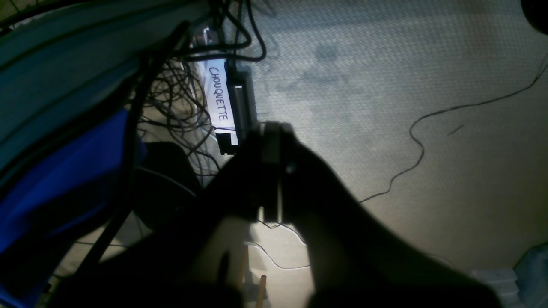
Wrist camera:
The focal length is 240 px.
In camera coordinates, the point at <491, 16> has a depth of 49.8 centimetres.
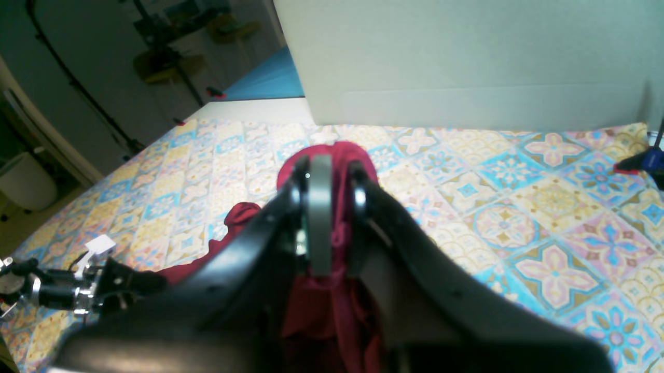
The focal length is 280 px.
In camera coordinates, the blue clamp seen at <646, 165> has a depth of 42.2 centimetres.
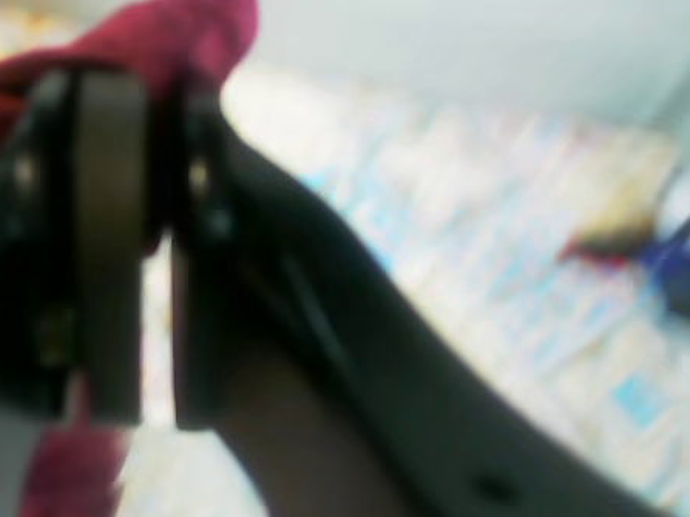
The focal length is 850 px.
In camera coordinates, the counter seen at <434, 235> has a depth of 57.1 centimetres.
